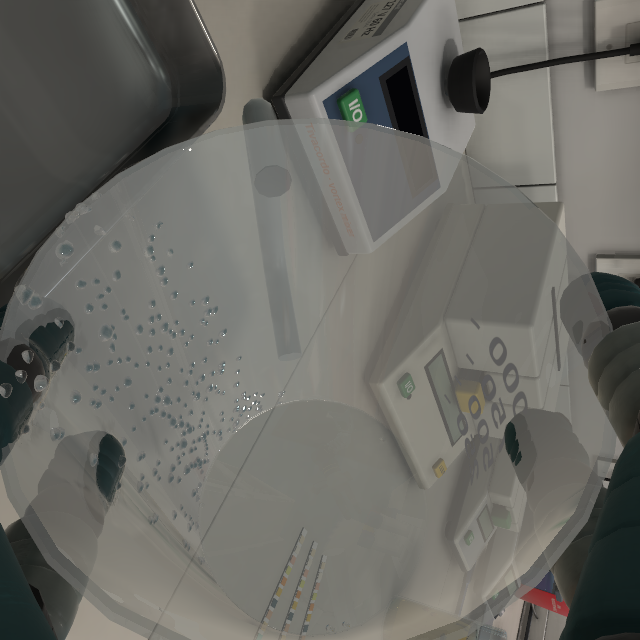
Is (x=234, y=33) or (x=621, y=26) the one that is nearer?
(x=234, y=33)

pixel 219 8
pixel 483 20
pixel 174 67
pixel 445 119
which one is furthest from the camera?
pixel 483 20

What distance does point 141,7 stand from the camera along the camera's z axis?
22.2 cm

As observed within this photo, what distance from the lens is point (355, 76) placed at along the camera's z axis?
30.7 cm

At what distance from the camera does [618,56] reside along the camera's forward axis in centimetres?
49.6

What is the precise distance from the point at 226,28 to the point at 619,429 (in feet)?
0.928

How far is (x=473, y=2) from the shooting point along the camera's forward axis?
1.688ft

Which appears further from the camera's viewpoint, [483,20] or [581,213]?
[581,213]

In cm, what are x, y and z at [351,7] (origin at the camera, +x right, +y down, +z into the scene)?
(2.2, -21.7, 37.2)

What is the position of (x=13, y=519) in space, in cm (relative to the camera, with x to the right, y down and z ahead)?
(-11.9, 7.7, 20.7)

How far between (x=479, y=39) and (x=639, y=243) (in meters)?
0.312

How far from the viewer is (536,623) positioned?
51.08 inches

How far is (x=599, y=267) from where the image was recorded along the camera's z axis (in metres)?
0.680

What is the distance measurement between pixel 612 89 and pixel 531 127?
0.270 feet

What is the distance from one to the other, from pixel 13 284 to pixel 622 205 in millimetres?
638

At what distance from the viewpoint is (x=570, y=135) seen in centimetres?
57.9

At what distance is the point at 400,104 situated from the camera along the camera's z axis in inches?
13.12

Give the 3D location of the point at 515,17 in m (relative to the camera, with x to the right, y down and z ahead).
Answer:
(0.186, -0.288, 0.510)

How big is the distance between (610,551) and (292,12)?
1.166 ft

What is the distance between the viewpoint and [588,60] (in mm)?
494

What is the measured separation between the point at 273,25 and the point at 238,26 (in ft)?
0.111

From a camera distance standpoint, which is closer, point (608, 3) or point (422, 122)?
point (422, 122)

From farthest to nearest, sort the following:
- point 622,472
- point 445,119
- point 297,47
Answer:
point 445,119 → point 297,47 → point 622,472
